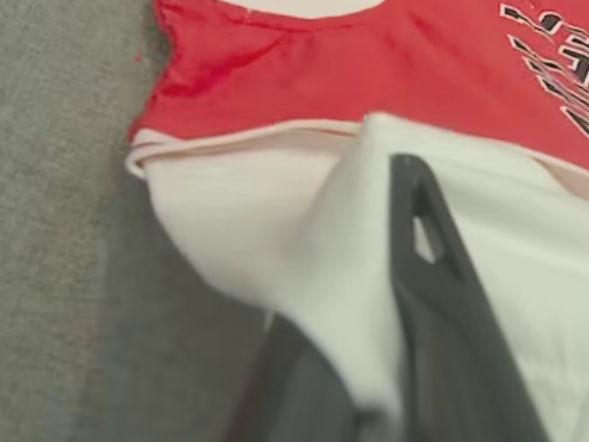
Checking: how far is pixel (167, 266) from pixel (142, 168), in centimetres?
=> The distance is about 2.3 cm.
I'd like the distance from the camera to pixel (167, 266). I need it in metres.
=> About 0.164 m from the camera.
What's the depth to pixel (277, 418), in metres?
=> It's about 0.066 m away.
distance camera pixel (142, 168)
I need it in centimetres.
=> Pixel (142, 168) sits about 16.0 cm away.
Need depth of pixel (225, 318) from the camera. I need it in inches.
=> It's 6.5 in away.
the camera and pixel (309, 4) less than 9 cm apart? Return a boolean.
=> false
